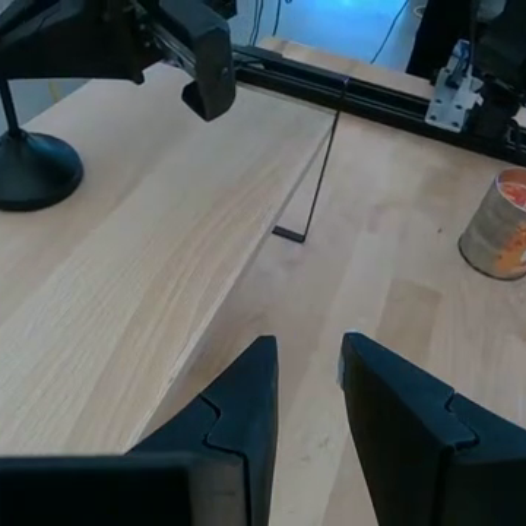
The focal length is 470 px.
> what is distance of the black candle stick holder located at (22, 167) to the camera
27.8 centimetres
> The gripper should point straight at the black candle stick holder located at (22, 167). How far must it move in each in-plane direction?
Left: 15.3 centimetres and up: 1.6 centimetres
